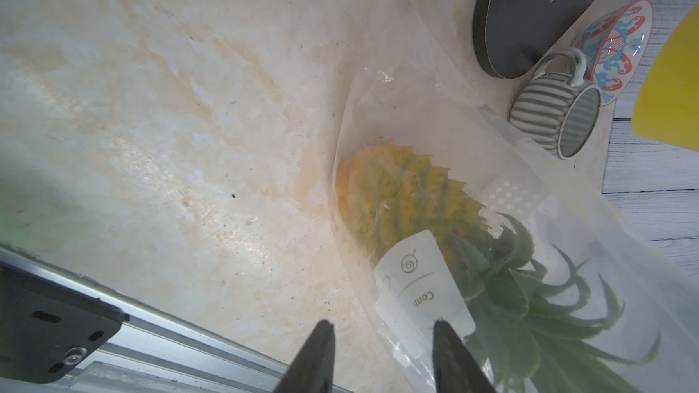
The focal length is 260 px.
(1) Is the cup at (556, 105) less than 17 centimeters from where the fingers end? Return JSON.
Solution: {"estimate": false}
